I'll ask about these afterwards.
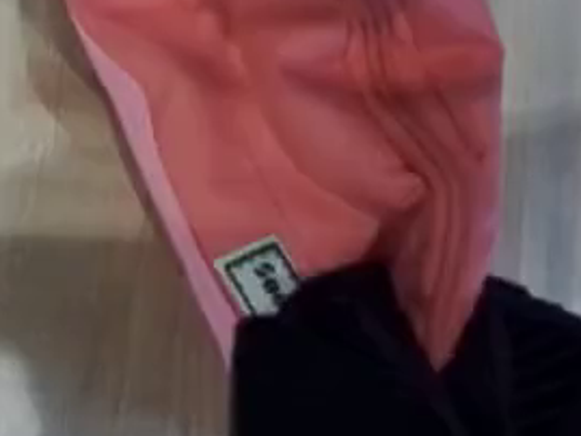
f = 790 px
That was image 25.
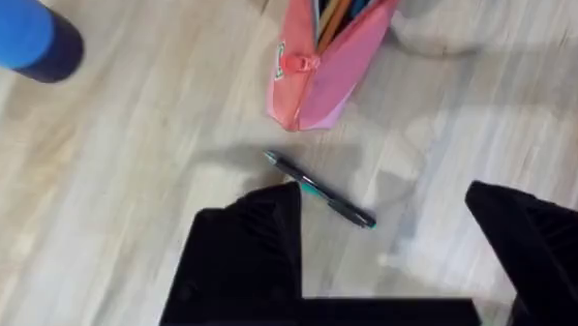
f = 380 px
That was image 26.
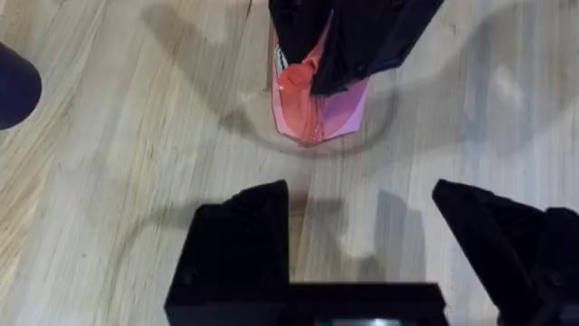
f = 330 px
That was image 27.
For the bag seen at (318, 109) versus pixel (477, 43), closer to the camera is the bag seen at (318, 109).
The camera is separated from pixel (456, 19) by 0.34 metres.
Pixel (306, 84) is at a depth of 0.23 metres.
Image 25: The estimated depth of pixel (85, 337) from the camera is 0.23 metres.
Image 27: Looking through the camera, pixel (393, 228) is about 0.30 metres away.
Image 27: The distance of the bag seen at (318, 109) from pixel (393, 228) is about 0.13 metres.
